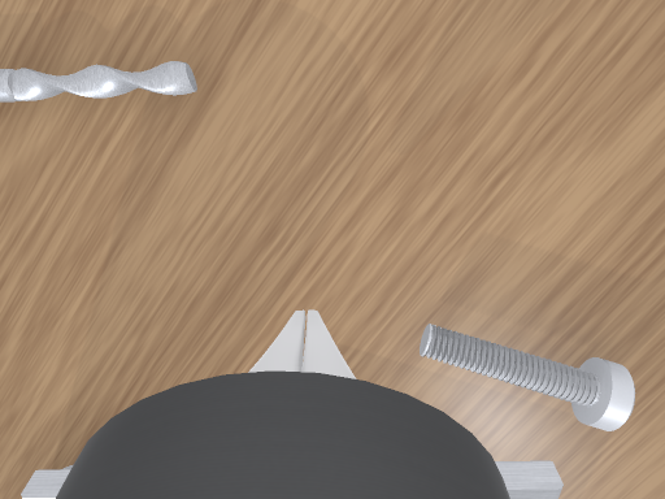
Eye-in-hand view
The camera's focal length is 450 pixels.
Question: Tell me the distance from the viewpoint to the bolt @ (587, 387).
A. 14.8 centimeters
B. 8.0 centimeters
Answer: A. 14.8 centimeters

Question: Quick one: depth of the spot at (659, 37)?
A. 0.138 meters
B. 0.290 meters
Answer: A. 0.138 meters

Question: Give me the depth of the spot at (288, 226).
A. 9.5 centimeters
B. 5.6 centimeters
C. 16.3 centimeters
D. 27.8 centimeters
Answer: C. 16.3 centimeters

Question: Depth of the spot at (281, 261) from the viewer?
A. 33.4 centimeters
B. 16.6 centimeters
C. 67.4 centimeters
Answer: B. 16.6 centimeters

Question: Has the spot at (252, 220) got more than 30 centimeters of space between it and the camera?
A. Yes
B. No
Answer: B. No

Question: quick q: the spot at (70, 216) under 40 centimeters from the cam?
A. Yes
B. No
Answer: A. Yes

